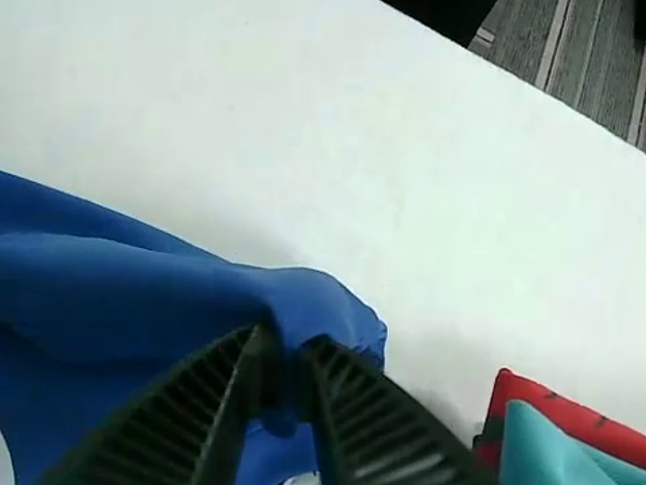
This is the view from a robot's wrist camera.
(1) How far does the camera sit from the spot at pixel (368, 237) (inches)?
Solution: 8.8
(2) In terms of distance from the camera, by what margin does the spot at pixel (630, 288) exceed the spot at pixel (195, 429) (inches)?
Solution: 6.0
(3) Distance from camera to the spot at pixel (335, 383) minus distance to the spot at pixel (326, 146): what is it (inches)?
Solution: -4.8
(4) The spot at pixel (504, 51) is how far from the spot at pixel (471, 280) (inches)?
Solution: 43.7
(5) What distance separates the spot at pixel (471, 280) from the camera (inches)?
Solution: 9.0
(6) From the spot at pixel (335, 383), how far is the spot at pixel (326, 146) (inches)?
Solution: 5.4
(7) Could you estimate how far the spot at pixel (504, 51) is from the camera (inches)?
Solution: 48.2
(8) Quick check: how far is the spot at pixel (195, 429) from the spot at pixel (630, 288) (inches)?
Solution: 8.3
